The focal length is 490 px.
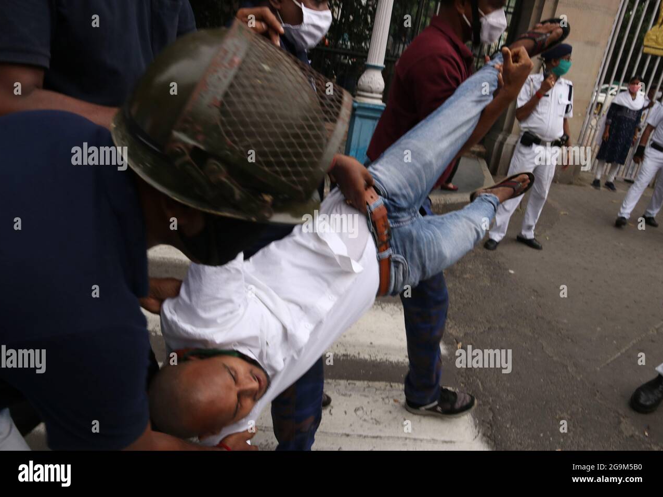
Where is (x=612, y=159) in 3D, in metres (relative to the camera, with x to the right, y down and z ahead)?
(5.28, -1.67, 9.23)

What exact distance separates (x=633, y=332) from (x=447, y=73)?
3067mm

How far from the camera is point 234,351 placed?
5.33 feet

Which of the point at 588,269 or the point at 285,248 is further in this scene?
the point at 588,269

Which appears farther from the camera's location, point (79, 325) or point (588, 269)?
point (588, 269)

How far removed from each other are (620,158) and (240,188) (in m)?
9.97

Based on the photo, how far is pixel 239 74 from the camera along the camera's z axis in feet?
3.13

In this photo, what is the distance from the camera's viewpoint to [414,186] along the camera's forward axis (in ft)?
7.31

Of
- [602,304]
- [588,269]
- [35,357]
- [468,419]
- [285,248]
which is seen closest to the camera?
[35,357]

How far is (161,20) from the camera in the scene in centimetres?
175

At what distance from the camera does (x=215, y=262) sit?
3.85 ft

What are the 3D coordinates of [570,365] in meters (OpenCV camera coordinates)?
(1.72, 0.84, 3.53)

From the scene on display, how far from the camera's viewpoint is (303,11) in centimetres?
265

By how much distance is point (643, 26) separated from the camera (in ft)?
34.8

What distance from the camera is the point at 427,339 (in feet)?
8.12

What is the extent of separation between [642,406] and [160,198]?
3289 mm

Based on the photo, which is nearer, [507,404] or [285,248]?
[285,248]

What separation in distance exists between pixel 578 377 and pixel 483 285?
140 cm

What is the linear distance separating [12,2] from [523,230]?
5556mm

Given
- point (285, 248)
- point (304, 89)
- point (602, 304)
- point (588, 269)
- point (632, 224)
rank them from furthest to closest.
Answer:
1. point (632, 224)
2. point (588, 269)
3. point (602, 304)
4. point (285, 248)
5. point (304, 89)

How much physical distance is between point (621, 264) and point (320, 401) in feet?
16.6

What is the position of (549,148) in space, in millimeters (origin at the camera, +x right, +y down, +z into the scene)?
(2504, -1151, 5648)

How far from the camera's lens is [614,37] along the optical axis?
843 cm
